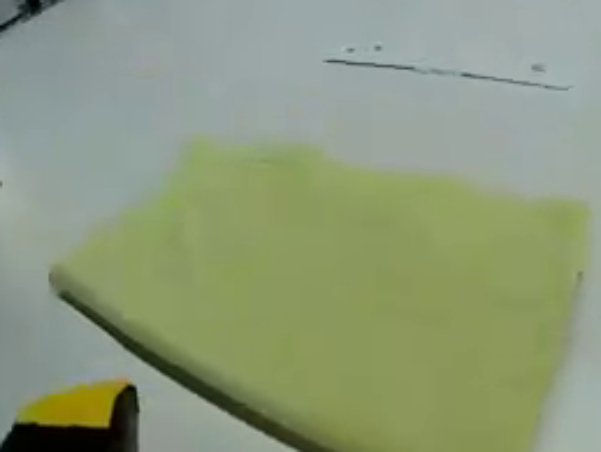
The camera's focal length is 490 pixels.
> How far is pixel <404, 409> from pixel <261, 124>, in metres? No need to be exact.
0.34
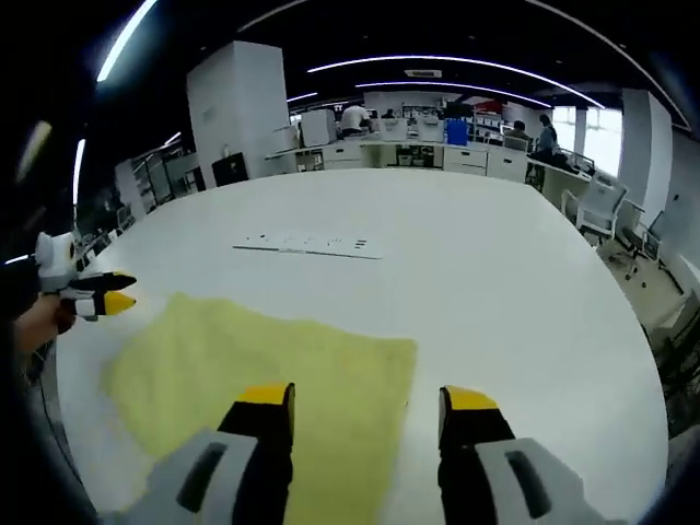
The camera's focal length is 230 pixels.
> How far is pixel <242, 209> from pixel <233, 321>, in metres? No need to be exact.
0.48
